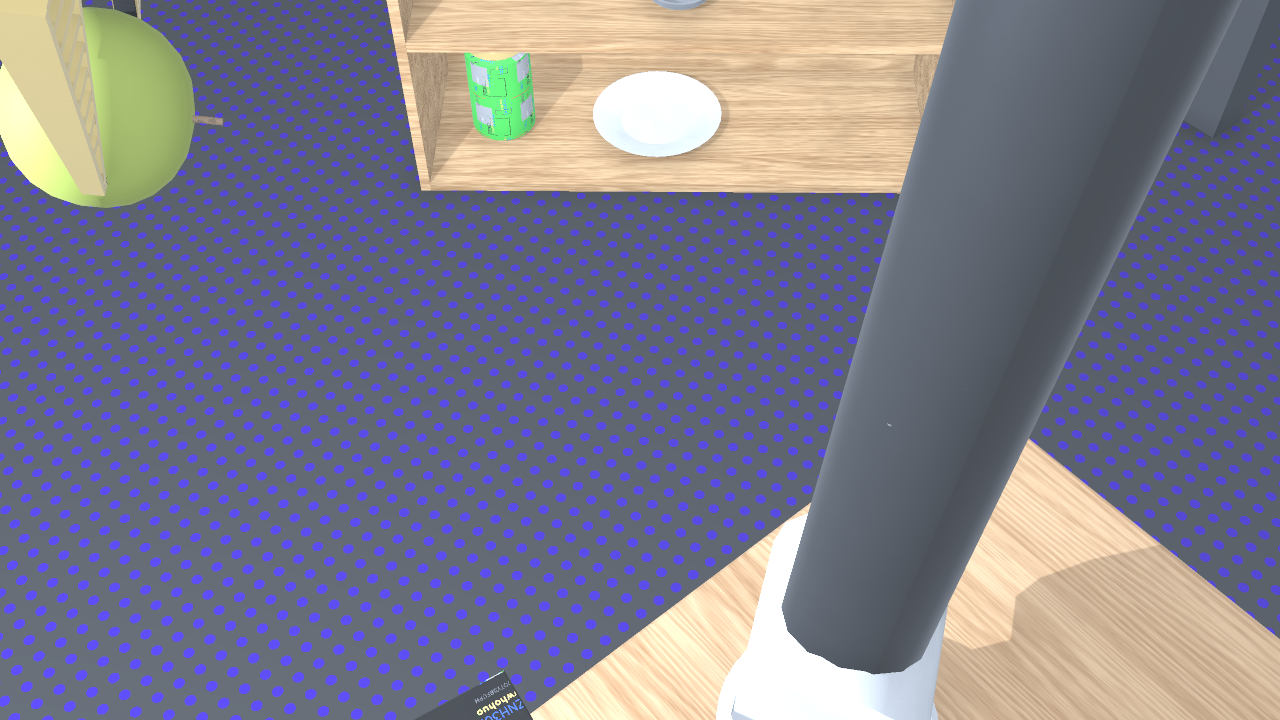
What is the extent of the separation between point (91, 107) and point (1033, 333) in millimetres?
291

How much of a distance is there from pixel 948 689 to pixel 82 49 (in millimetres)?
539

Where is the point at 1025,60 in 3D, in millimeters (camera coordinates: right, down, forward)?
(92, -72, 332)

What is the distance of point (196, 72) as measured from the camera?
200.9 centimetres

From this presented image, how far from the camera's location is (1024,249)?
14.71 inches

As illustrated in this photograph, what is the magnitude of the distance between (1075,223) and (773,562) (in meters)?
0.311

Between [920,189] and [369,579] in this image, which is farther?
[369,579]

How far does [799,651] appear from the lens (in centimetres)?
58.8

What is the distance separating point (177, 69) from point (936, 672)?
402mm

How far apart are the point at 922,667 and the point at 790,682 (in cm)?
6.1

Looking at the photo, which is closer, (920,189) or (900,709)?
(920,189)

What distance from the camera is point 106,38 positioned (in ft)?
1.491

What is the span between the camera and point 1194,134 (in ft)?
6.246

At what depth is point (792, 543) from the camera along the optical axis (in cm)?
63.4

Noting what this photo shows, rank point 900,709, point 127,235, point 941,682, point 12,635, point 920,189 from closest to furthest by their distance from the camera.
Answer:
1. point 920,189
2. point 900,709
3. point 941,682
4. point 12,635
5. point 127,235

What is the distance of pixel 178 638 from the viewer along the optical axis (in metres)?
1.436

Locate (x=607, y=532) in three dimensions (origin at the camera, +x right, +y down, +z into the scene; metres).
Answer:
(-0.035, 0.188, 1.511)

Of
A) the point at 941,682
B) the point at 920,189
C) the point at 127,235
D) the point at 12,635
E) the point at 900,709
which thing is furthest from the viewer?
the point at 127,235

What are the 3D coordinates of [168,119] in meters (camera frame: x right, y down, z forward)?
(-0.159, -0.081, 0.466)

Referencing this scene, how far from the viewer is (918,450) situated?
45.3cm

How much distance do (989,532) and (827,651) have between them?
256mm

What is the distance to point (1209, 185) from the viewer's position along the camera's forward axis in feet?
6.038

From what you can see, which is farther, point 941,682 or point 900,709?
point 941,682
